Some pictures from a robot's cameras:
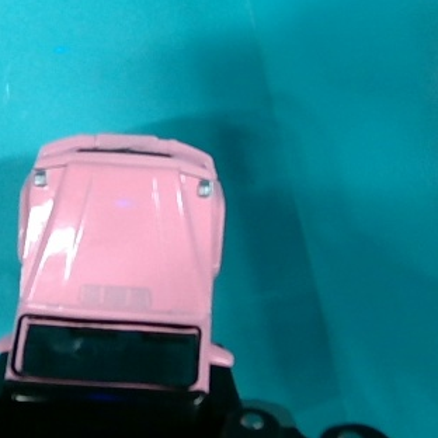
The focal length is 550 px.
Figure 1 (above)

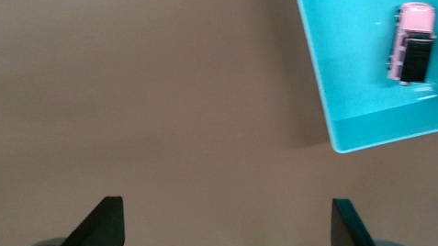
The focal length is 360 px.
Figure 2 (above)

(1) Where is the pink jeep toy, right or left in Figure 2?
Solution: right
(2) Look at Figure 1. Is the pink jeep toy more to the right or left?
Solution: left
